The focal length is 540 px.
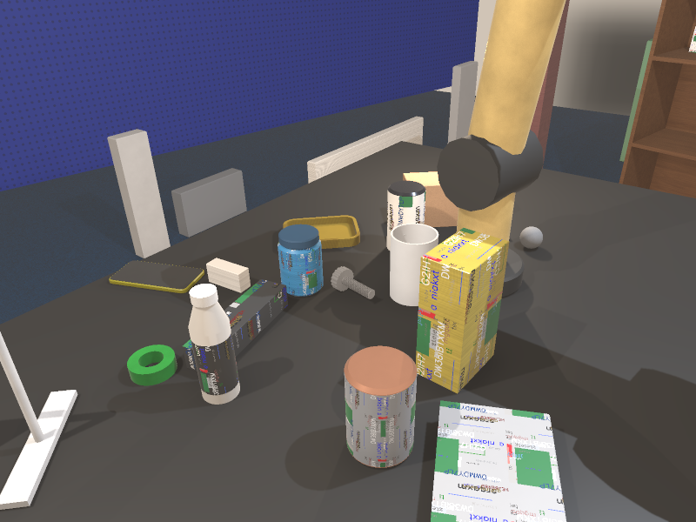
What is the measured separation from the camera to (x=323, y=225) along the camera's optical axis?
3.563ft

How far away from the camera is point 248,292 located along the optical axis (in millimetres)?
811

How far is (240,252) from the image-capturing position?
3.285 feet

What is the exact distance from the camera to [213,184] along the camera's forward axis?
277.9cm

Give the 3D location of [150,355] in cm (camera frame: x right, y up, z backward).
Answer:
(-26.4, -12.6, -72.6)

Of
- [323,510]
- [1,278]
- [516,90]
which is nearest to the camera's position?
[323,510]

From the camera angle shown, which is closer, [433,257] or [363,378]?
[363,378]

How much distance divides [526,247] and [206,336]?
24.36 inches

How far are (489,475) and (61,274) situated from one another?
241.3cm

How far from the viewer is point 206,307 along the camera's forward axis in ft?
1.986

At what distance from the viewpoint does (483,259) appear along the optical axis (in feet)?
1.994

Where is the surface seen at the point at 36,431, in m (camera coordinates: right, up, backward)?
(-0.340, -0.186, -0.594)

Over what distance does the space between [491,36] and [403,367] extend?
1.461 feet

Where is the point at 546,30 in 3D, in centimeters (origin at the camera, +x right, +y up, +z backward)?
(24.3, 28.3, -66.4)

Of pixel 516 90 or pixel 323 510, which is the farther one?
pixel 516 90

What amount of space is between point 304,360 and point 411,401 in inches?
8.75

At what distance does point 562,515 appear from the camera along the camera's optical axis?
1.604ft

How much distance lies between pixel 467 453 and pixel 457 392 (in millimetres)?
121

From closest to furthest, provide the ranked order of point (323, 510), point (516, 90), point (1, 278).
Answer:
point (323, 510)
point (516, 90)
point (1, 278)

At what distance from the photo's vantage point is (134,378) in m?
0.694

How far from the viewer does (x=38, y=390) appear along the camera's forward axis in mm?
692

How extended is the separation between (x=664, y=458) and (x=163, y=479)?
1.738ft
